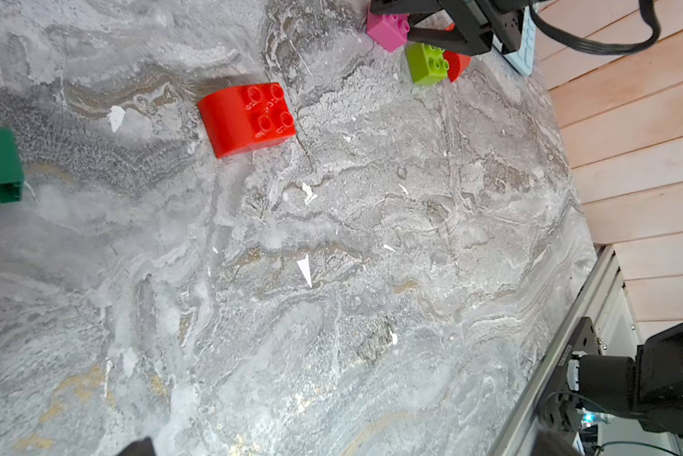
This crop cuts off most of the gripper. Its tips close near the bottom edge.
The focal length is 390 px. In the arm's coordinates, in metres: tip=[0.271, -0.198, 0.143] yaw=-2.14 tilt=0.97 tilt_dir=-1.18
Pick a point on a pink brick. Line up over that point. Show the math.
Pink brick: at (386, 28)
Going straight down, the gripper lands at: (178, 401)
Gap right in the image ≈ 0.131 m
Gap up in the image ≈ 0.263 m
Image right, in the arm's axes = (cos(yaw), sin(yaw)) = (cos(-2.14), sin(-2.14)) = (-0.539, -0.842)
Image up, in the arm's axes = (-sin(yaw), cos(yaw)) = (0.842, -0.539)
Move = gap right × image right + gap up × image up = 0.131 × (-0.539, -0.842) + 0.263 × (0.842, -0.539) = (0.151, -0.252) m
Target = tip + move = (0.271, -0.198) + (0.151, -0.252) = (0.422, -0.450) m
Distance to move = √(0.151² + (-0.252)²) = 0.294 m
Lined up before moving (within 0.02 m)? 0.294 ≥ 0.02, so no
